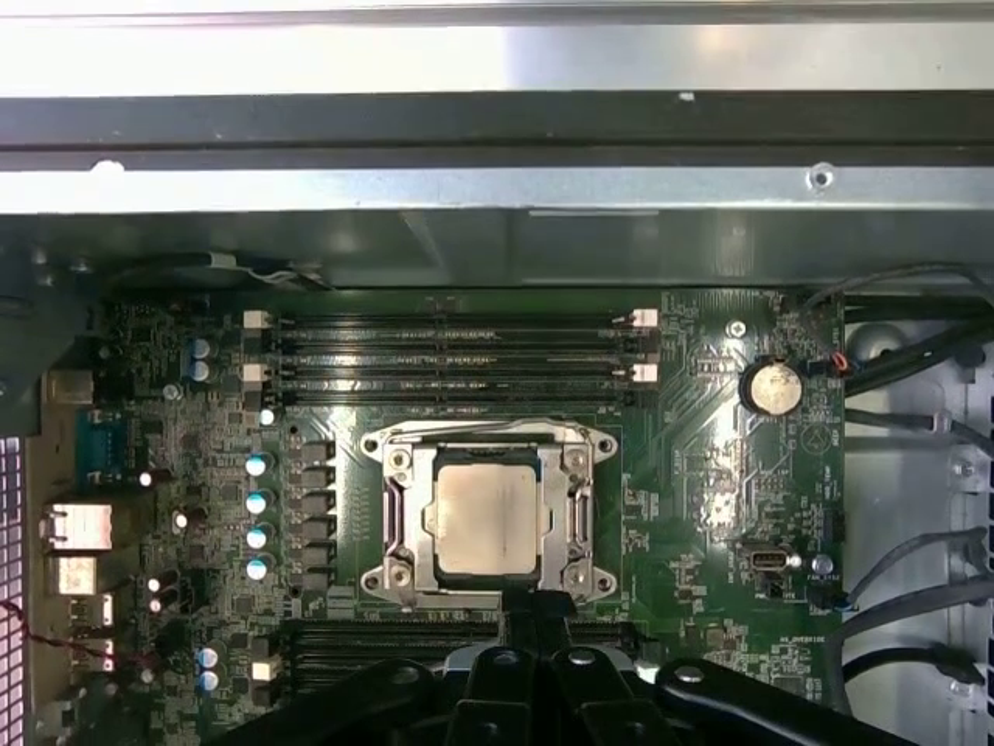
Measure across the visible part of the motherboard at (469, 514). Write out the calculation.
True size: about 30.6 cm
Endpoints: (49, 519), (840, 510)
Size in pixels = sqrt((840 - 49)^2 + (519 - 510)^2) = 791 px
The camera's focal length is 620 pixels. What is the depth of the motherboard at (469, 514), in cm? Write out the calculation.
Depth = focal length * true size / size in pixels = 620 * 30.6 / 791 = 24.0 cm
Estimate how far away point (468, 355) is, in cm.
25.0
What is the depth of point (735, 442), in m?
0.250
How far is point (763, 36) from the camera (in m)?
0.270
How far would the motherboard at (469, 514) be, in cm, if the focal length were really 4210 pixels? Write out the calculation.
Depth = focal length * true size / size in pixels = 4210 * 30.6 / 791 = 162.9 cm
